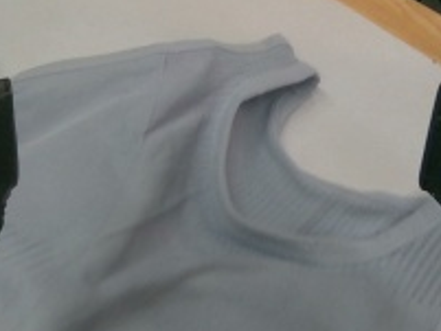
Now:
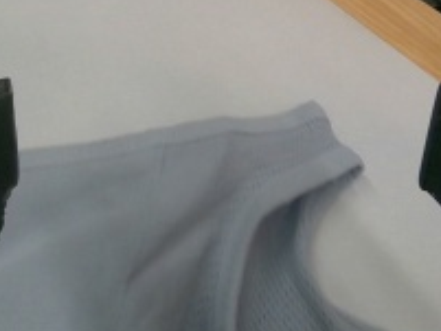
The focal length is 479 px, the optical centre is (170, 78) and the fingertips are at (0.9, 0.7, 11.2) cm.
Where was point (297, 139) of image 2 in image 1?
[264, 57]
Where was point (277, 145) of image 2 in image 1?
[250, 59]
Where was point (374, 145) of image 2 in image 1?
[329, 70]
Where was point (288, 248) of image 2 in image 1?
[263, 132]
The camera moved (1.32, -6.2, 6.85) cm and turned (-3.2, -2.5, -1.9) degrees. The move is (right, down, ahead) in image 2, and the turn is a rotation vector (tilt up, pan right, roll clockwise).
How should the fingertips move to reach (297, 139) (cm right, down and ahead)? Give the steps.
Same point in image 1: (264, 57)
Lens distortion: small
Corrected for the turn = (264, 57) rotated by (3.2, 2.5, 1.9) degrees = (287, 33)
Parallax in y = 33 - 139 = -106 px
Pixels from centre = 33 - 78 = -45 px
Depth = (focal length · move down - pixels from centre · move ahead) / parallax = (479 · (-6.2) - (-45) · 6.85) / (-106) = (-2969.8 - (-308.25)) / (-106) = -2661.55 / (-106) = 25.1 cm
Right of the camera = (x - centre x) · depth / focal length = (297 - 170) · 25.1 / 479 = 6.7 cm
Down from the camera = (y - centre y) · depth / focal length = (139 - 78) · 25.1 / 479 = 3.2 cm
From the fingertips = (right, down, depth) - fingertips = (6.7, 3.2, 25.1) - (0.9, 0.7, 11.2) = (5.8, 2.5, 13.9) cm
Between the fingers? no
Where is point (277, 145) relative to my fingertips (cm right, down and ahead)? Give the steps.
Same point in image 1: (250, 59)
Lens distortion: small
Corrected for the turn = (250, 59) rotated by (3.2, 2.5, 1.9) degrees = (273, 35)
Parallax in y = 35 - 145 = -110 px
Pixels from centre = 35 - 78 = -43 px
Depth = (focal length · move down - pixels from centre · move ahead) / parallax = (479 · (-6.2) - (-43) · 6.85) / (-110) = (-2969.8 - (-294.55)) / (-110) = -2675.25 / (-110) = 24.3 cm
Right of the camera = (x - centre x) · depth / focal length = (277 - 170) · 24.3 / 479 = 5.4 cm
Down from the camera = (y - centre y) · depth / focal length = (145 - 78) · 24.3 / 479 = 3.4 cm
From the fingertips = (right, down, depth) - fingertips = (5.4, 3.4, 24.3) - (0.9, 0.7, 11.2) = (4.5, 2.7, 13.1) cm
Between the fingers? no
